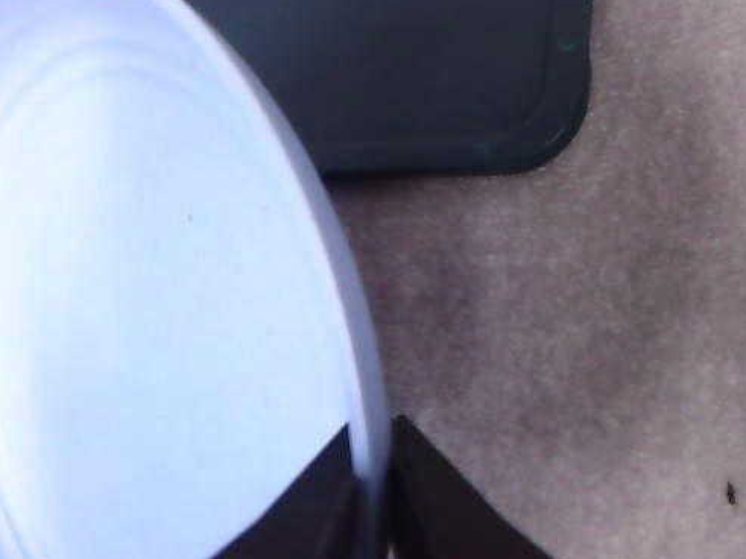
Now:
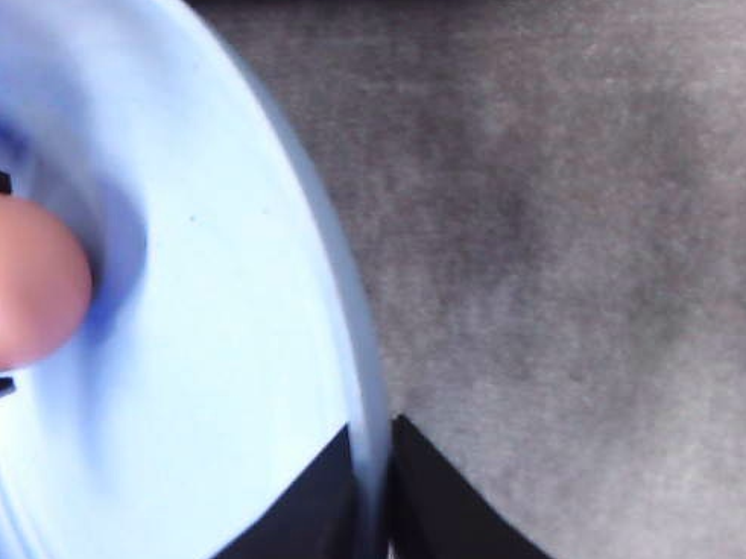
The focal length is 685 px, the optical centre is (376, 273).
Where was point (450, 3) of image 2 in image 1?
[373, 198]
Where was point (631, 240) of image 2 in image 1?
[515, 378]
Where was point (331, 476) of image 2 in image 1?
on the gripper
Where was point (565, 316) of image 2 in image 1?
[470, 441]
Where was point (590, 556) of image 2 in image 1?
out of view
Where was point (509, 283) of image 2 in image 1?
[426, 416]
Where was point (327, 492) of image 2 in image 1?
on the gripper
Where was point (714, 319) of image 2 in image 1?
[580, 439]
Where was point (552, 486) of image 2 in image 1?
out of view
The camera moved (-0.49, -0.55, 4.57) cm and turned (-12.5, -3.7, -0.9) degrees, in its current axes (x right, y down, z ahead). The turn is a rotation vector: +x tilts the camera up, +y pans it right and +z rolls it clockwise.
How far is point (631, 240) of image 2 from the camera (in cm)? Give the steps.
Match in image 1: (515, 378)
Lens distortion: small
Corrected for the turn = (515, 378) rotated by (12.5, 3.7, 0.9) degrees = (560, 231)
Shift in x = 560 - 631 = -71 px
Pixels from centre = 560 - 376 = 184 px
Depth = (focal length × move right - pixels from centre × move ahead) / shift = (685 × (-0.49) - 184 × 4.57) / (-71) = (-335.65 - 840.88) / (-71) = -1176.53 / (-71) = 16.6 cm
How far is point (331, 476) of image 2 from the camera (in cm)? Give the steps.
Match in image 1: it moves with the camera, so can't triangulate
Depth by eye ≈ 9.7 cm
